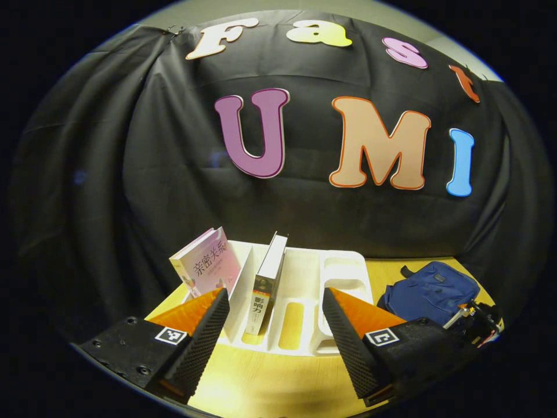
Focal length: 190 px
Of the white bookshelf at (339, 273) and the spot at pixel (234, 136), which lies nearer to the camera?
The closer one is the white bookshelf at (339, 273).
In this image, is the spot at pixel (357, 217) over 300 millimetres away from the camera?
yep
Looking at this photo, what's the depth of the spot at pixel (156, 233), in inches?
23.7 inches, roughly.
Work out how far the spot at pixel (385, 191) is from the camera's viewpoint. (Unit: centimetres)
51.2 centimetres from the camera.
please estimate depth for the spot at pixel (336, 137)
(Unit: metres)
About 0.463 metres from the camera.
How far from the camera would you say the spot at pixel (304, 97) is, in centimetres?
Approximately 42.6 centimetres.
